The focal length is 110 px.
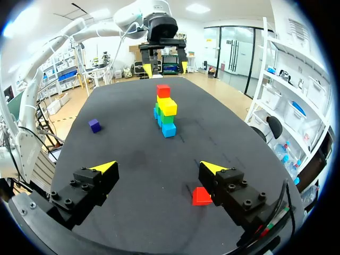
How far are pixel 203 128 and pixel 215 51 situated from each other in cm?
483.1

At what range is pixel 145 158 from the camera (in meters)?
0.253

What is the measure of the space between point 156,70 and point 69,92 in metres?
3.309

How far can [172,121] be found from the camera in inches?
12.04

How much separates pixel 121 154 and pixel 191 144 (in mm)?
181

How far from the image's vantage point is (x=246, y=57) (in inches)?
92.44

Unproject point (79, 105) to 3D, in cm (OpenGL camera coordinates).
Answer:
(-191.8, 41.8, -203.4)

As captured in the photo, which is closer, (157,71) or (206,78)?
(157,71)

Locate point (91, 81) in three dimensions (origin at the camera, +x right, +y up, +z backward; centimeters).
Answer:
(-272.0, 163.5, -339.0)

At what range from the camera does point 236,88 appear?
125.84 inches

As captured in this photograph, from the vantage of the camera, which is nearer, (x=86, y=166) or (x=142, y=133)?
(x=86, y=166)

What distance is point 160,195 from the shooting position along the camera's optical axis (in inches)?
7.20

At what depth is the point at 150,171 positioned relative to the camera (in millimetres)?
225

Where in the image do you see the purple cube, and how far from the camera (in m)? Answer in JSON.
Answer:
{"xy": [94, 125], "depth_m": 0.303}

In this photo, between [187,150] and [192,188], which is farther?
[187,150]

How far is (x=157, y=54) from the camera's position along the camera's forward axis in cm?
221.6

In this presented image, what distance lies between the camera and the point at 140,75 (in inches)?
138.84

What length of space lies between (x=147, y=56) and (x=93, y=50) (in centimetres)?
436.3
